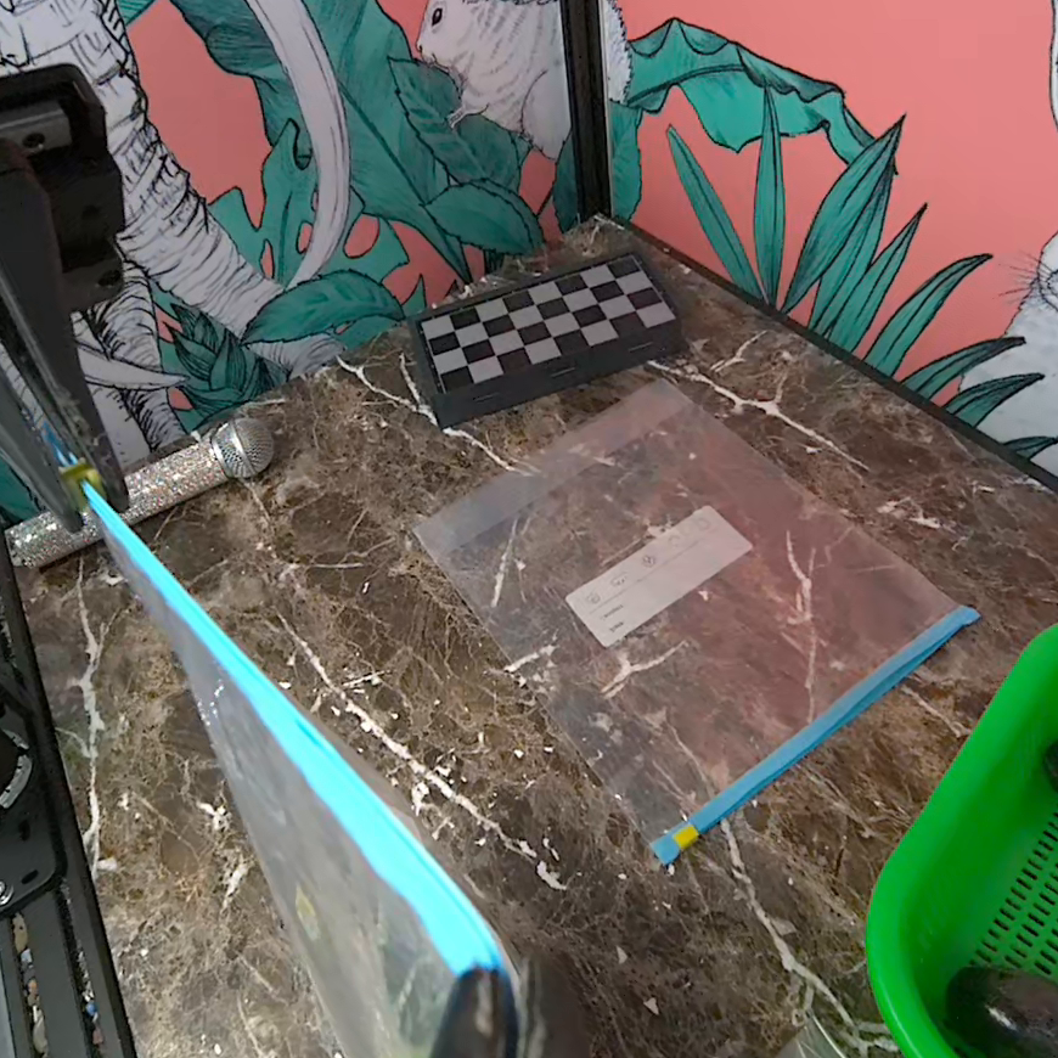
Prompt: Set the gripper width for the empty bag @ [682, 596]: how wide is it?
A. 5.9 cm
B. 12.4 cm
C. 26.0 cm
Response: C

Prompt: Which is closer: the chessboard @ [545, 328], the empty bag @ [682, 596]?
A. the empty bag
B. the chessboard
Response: A

